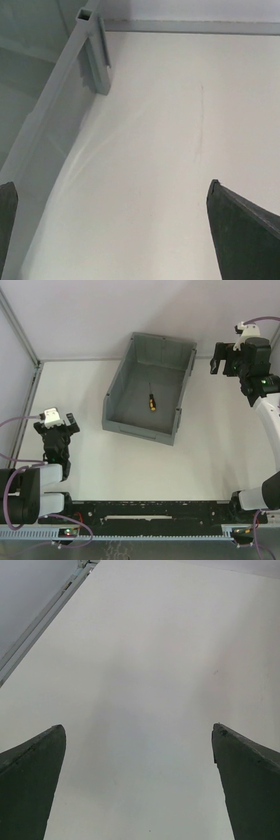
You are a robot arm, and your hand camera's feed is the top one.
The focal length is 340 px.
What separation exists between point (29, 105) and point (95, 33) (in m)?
0.182

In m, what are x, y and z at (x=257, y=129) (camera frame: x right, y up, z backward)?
(0.162, 0.014, -0.482)

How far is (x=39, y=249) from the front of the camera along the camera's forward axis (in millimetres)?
429

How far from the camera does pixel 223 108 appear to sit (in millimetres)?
494

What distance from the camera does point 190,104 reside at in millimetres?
497

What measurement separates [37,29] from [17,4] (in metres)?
0.046

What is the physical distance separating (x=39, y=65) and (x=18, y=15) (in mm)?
89

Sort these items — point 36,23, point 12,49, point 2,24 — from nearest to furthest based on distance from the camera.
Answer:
point 36,23 < point 2,24 < point 12,49

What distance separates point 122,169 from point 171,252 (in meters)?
0.127

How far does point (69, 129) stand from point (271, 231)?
1.200 feet

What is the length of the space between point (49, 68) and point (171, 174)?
0.248 meters

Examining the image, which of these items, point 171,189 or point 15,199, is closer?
point 15,199

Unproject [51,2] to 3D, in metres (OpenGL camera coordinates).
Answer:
(-0.106, 0.164, -0.399)

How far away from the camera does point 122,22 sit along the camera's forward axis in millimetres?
548

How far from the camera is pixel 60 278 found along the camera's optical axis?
417 mm

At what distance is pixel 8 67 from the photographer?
522 millimetres

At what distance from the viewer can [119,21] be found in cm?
54.9

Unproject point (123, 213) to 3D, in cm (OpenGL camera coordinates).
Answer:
(-2.2, -9.8, -44.5)

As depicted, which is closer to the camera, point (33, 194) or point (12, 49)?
point (33, 194)

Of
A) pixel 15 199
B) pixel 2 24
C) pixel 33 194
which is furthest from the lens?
pixel 2 24

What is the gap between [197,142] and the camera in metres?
0.477

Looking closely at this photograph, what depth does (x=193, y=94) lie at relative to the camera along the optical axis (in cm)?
50.2

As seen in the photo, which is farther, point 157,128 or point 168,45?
point 168,45
